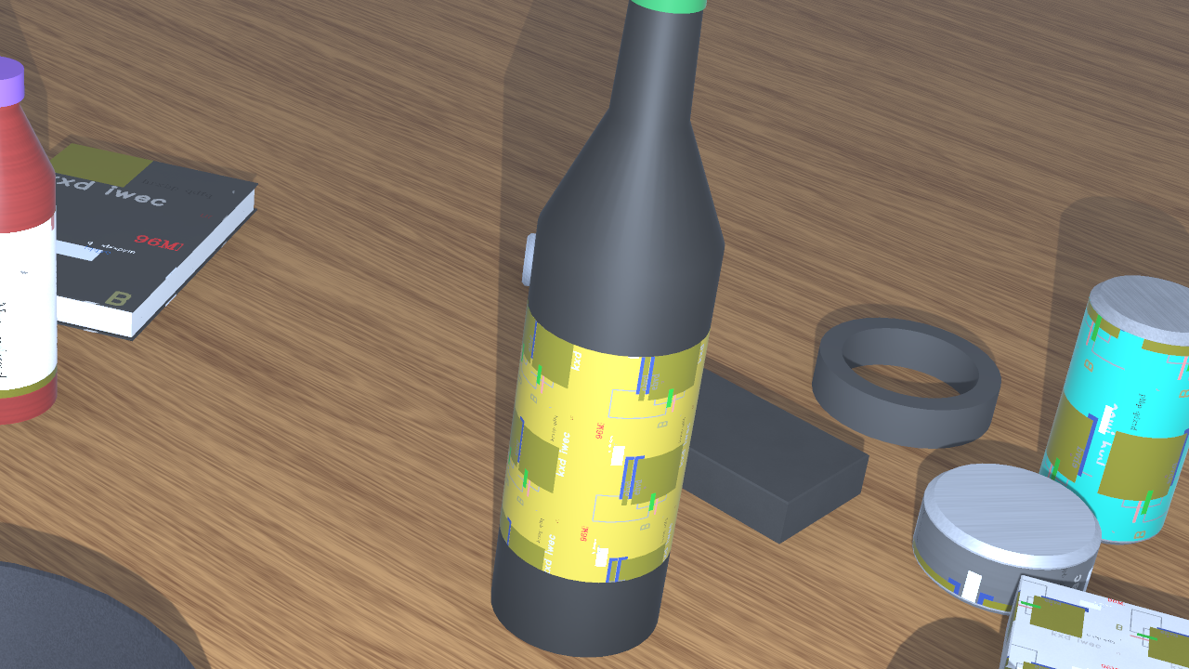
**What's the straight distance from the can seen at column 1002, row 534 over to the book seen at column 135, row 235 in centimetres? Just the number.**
50.7

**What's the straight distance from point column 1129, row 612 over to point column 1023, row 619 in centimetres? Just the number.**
5.3

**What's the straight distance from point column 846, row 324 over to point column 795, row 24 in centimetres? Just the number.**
57.8

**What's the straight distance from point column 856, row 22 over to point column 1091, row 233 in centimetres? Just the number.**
39.8

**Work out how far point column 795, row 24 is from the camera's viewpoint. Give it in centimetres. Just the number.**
159.5

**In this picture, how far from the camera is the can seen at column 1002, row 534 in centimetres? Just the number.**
88.6

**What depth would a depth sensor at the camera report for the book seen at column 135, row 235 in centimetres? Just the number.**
107.3

